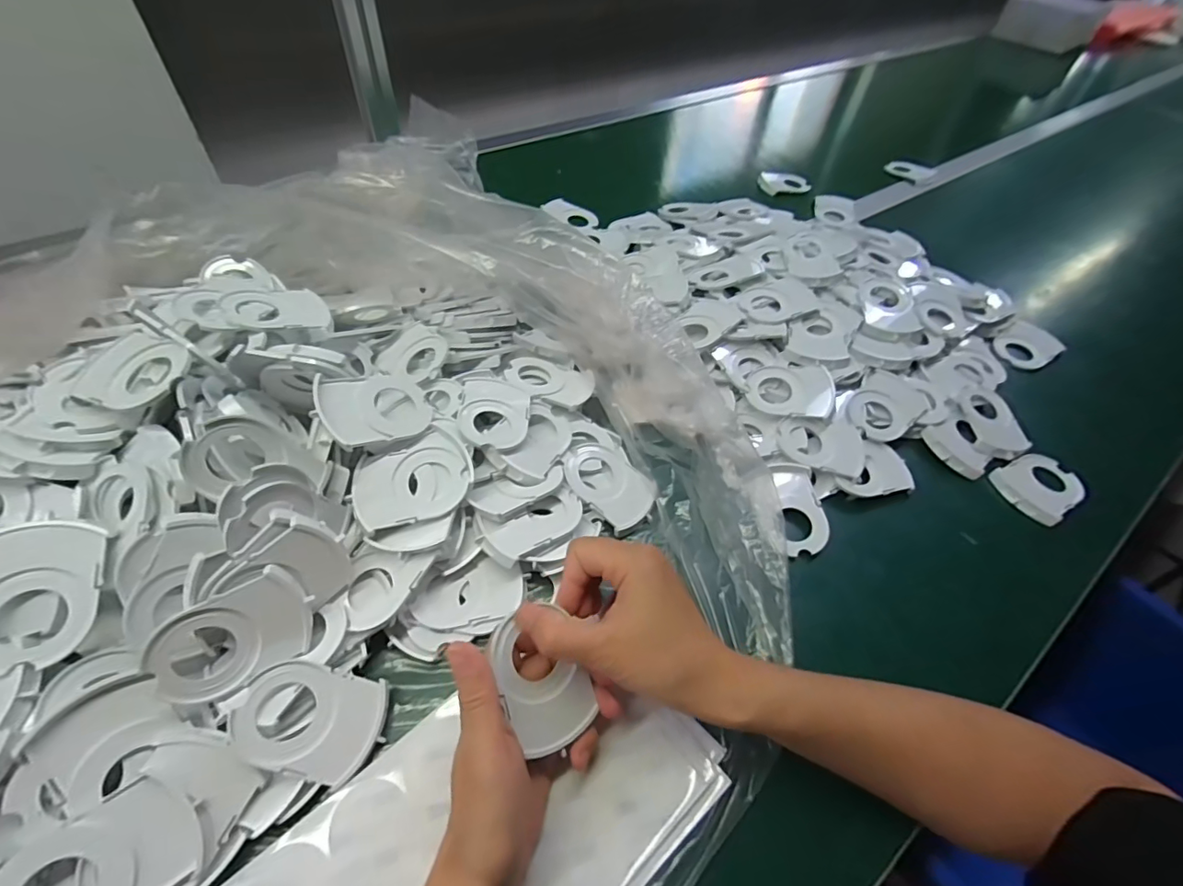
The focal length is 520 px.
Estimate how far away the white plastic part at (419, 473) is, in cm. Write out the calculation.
Opposite edges: (353, 512), (470, 456)
Physical span: about 9.1 cm
Span in pixels = sqrt((470 - 353)^2 + (512 - 456)^2) = 130 px
Distance = focal length * physical span / span in pixels = 520 * 9.1 / 130 = 36.4 cm
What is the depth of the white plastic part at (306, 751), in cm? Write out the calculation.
Opposite edges: (231, 712), (372, 749)
Physical span: about 8.3 cm
Span in pixels = sqrt((372 - 231)^2 + (749 - 712)^2) = 146 px
Distance = focal length * physical span / span in pixels = 520 * 8.3 / 146 = 29.6 cm
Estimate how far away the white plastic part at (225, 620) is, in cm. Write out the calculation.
Opposite edges: (156, 679), (305, 597)
Physical span: about 9.7 cm
Span in pixels = sqrt((305 - 156)^2 + (679 - 597)^2) = 170 px
Distance = focal length * physical span / span in pixels = 520 * 9.7 / 170 = 29.7 cm
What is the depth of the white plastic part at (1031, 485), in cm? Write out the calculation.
Opposite edges: (996, 467), (1055, 525)
Physical span: about 7.4 cm
Span in pixels = sqrt((1055 - 996)^2 + (525 - 467)^2) = 83 px
Distance = focal length * physical span / span in pixels = 520 * 7.4 / 83 = 46.4 cm
